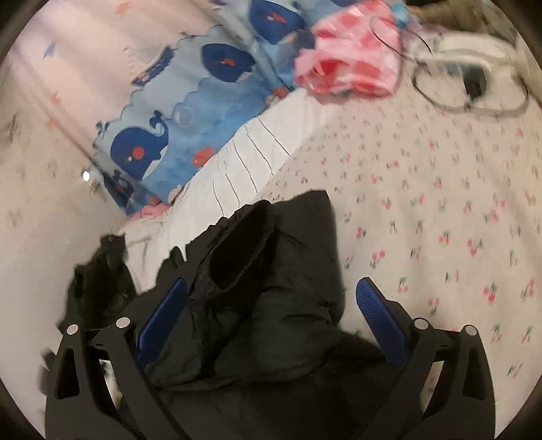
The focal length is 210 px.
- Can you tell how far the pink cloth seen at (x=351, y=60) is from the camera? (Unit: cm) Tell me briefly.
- Approximately 36.0 cm.
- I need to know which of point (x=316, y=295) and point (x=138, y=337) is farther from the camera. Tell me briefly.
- Point (x=316, y=295), by depth.
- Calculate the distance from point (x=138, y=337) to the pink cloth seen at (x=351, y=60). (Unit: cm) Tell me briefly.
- The distance is about 57.3 cm.
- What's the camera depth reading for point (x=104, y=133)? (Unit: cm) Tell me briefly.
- Its depth is about 62.8 cm.
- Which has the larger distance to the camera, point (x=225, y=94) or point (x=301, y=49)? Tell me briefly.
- That's point (x=225, y=94).
